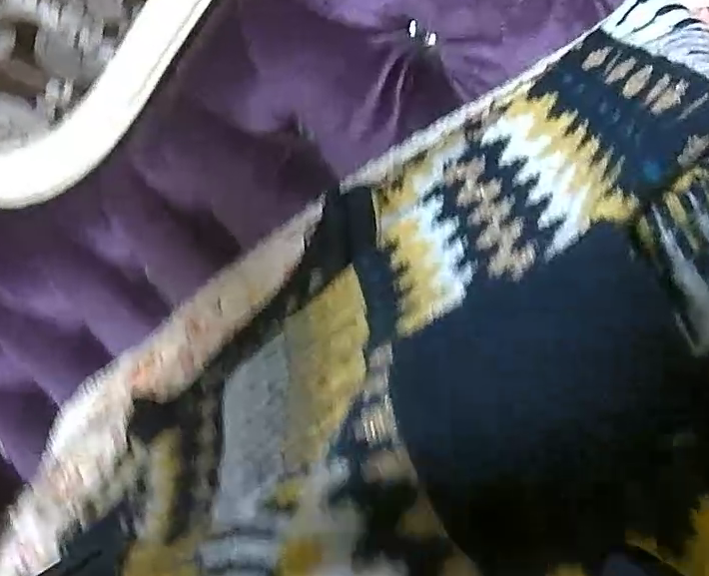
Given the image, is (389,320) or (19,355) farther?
(19,355)

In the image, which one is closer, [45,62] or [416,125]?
[416,125]

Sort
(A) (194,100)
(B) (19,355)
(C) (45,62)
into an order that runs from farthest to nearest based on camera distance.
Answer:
(B) (19,355)
(C) (45,62)
(A) (194,100)

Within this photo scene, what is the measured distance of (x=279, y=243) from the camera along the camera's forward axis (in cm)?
43.8

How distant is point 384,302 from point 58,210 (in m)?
0.377

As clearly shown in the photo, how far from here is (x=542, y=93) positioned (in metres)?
0.281

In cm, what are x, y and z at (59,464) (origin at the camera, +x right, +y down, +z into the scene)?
(-24.3, 13.9, 55.8)

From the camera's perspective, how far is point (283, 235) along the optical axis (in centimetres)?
43.6

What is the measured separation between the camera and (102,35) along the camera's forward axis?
0.489m

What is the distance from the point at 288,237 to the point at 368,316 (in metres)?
0.163

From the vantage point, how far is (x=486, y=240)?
25.0 cm

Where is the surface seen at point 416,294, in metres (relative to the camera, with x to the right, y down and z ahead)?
(0.022, 0.002, 0.262)

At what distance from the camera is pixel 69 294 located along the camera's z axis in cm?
57.9

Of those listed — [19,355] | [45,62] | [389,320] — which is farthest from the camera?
[19,355]

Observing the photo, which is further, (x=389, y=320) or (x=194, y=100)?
(x=194, y=100)

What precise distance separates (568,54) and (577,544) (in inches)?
8.12

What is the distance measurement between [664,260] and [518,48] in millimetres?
194

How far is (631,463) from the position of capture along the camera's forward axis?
146 mm

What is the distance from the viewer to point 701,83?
7.26 inches

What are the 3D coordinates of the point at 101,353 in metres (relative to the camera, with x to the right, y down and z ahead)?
(-0.216, 0.053, 0.604)

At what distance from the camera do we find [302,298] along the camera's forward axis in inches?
13.56

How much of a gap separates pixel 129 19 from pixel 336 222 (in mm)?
238

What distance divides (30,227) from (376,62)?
0.347 meters
